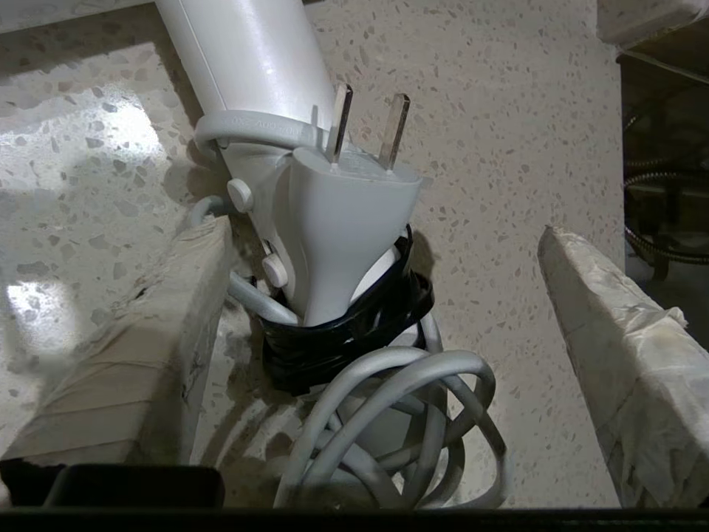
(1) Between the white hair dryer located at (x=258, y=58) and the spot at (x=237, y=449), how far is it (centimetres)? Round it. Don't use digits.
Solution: eleven centimetres
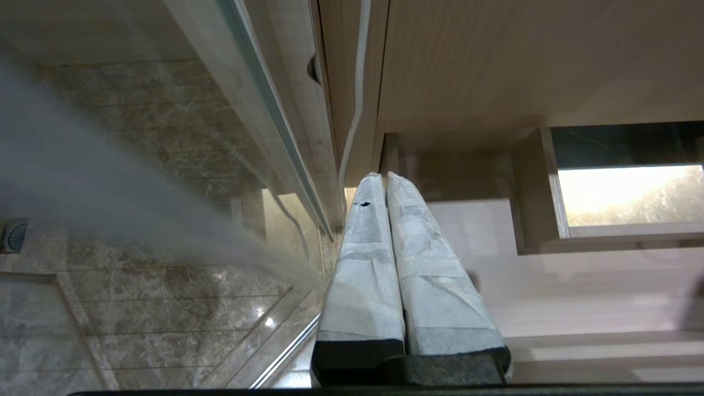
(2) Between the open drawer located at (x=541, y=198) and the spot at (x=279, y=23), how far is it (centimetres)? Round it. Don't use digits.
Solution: forty-two centimetres
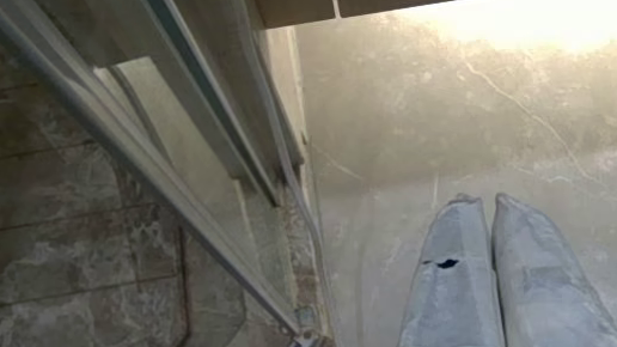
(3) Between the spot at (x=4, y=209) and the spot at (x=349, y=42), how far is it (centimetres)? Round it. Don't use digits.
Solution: thirty-one centimetres
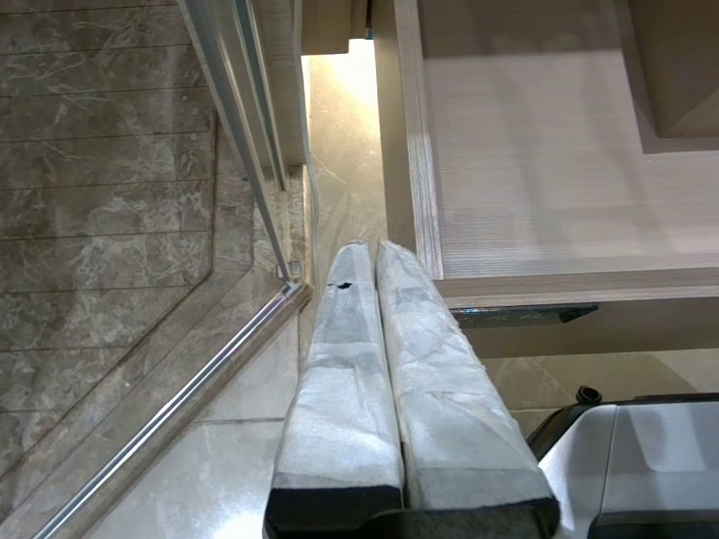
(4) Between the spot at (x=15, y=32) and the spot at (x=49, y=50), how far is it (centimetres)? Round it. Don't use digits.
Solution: five centimetres
